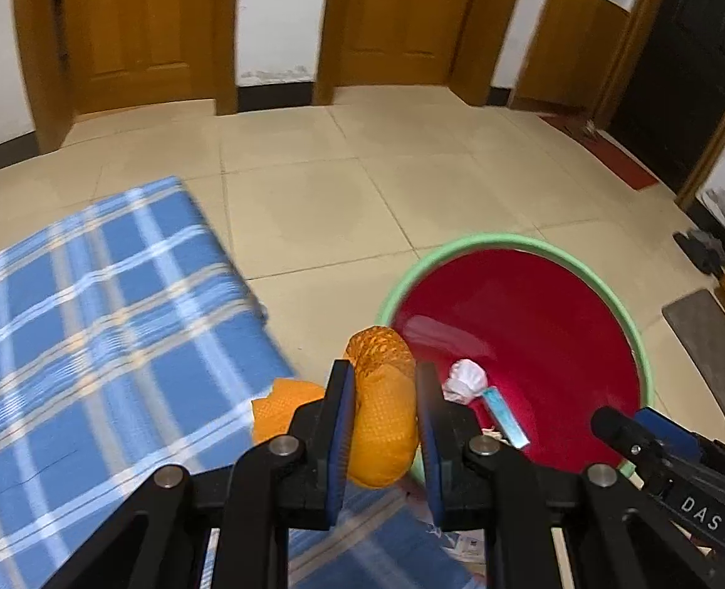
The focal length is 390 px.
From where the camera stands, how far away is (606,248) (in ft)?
4.103

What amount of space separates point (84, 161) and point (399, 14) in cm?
164.0

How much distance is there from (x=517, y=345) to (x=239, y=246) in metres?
0.821

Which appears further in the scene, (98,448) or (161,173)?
(161,173)

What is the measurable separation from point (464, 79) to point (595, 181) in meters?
0.937

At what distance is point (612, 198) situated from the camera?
151.3cm

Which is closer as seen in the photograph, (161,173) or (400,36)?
(161,173)

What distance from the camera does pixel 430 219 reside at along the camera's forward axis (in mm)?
1205

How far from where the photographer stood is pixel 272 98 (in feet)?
5.009

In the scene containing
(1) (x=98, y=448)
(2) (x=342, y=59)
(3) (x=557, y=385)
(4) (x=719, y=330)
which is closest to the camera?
(1) (x=98, y=448)

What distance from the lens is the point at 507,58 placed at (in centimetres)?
172.0

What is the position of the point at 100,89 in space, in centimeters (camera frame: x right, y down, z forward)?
(-131.1, -96.6, 136.8)

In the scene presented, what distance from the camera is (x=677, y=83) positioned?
1488 mm

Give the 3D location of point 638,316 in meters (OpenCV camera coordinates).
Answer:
(0.909, 0.085, 1.042)

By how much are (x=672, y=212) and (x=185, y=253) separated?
228.9 cm

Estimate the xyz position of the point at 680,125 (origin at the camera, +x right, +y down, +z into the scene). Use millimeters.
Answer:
(1915, -1009, 1572)

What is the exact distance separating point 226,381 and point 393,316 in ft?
0.458

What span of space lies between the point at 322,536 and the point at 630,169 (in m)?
2.463

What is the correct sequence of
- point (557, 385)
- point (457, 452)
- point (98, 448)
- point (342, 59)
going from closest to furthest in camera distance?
point (457, 452) < point (98, 448) < point (557, 385) < point (342, 59)

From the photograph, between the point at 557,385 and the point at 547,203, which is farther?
the point at 547,203

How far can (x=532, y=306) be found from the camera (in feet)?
1.246

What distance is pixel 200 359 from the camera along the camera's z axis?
0.218m

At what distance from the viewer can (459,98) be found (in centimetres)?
195.3
